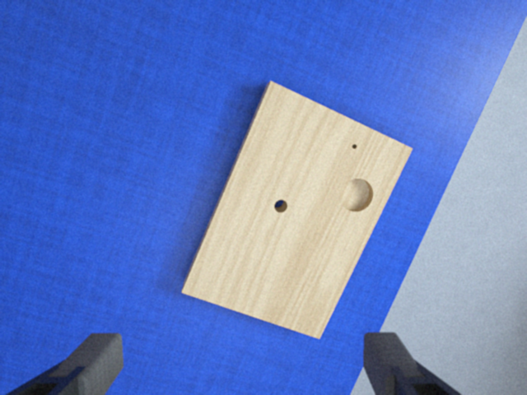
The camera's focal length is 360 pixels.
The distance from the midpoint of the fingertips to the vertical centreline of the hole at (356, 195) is 12.9 centimetres.
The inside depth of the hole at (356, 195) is 1.1 centimetres.
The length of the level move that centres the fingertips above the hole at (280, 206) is 5.3 centimetres.
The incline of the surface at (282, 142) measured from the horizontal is 0 degrees.
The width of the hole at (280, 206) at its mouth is 1.3 centimetres.
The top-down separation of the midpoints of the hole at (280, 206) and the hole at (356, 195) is 7.7 centimetres.
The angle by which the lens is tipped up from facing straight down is 13 degrees.
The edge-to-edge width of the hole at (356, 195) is 3.4 centimetres.
